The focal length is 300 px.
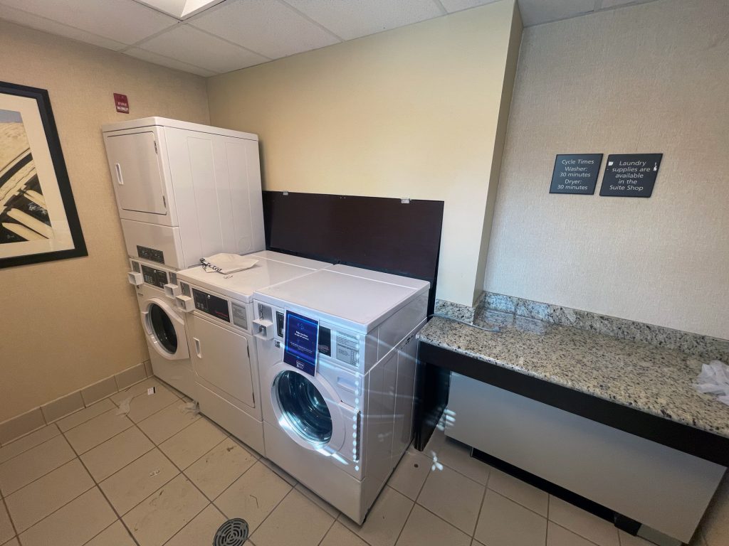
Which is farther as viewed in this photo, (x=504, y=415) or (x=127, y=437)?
(x=127, y=437)

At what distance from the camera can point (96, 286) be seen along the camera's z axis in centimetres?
203

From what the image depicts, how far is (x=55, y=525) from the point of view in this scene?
54.4 inches

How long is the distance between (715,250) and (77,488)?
3.28 metres

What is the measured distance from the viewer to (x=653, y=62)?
4.25 feet

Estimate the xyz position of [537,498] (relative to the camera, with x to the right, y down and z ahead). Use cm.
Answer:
(89, 116, 154)

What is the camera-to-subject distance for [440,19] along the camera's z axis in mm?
1435

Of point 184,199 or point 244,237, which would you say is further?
point 244,237

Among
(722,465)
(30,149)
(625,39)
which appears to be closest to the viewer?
(722,465)

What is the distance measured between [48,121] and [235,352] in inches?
67.2

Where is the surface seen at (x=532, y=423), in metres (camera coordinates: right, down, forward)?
(0.83, 0.75, 1.48)

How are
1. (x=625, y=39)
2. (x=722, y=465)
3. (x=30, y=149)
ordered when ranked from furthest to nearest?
(x=30, y=149) > (x=625, y=39) > (x=722, y=465)

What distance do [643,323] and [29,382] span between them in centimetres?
353

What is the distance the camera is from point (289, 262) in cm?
205

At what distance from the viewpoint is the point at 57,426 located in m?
1.92

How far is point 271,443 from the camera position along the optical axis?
1621 millimetres

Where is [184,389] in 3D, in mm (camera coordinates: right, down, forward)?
(-1275, 831, 2119)

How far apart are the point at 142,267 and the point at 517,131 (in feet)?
8.14

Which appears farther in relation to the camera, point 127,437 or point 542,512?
point 127,437

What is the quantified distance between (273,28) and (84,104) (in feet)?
4.21

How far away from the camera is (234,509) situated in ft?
4.80

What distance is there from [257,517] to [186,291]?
123 cm

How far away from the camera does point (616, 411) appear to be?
1.15m
